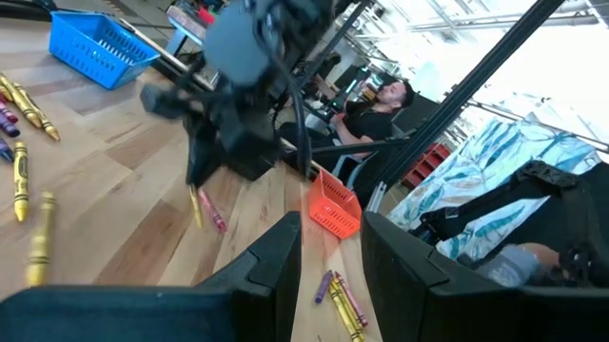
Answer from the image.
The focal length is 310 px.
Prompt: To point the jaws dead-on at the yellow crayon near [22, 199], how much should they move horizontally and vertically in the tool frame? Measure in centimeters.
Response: The gripper should go 24.1 centimeters left and 4.8 centimeters down.

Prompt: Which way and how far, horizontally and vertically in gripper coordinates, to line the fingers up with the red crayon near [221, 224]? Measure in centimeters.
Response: The sideways and vertical offset from the gripper's axis to the red crayon near [221, 224] is 12.3 centimeters left and 14.5 centimeters down.

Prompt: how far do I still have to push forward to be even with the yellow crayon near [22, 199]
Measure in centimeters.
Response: 12.7 centimeters.

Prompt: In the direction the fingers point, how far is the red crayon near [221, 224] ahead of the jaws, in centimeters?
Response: Roughly 25.9 centimeters ahead of the tips.

